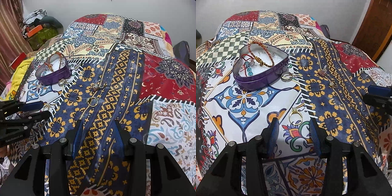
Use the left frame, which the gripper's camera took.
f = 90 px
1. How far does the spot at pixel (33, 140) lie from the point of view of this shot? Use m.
0.135 meters
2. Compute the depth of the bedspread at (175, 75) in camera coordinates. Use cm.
13.7 centimeters
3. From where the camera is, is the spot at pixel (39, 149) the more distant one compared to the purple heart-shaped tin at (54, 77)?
nope
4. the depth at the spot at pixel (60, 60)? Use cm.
22.7 centimeters
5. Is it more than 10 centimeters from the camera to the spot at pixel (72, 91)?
yep
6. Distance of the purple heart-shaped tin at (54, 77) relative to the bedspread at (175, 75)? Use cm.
27.2 centimeters
